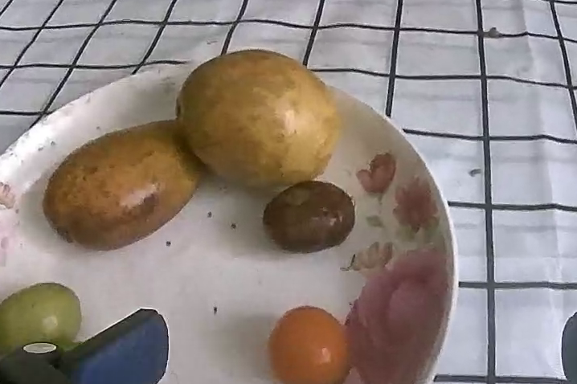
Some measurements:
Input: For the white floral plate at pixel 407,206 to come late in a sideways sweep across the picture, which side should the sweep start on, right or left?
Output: left
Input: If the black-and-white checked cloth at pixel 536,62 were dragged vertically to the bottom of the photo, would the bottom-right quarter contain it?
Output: yes
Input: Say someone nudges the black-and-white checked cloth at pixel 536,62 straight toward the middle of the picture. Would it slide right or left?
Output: left
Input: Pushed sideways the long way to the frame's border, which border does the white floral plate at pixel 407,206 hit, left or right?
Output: left
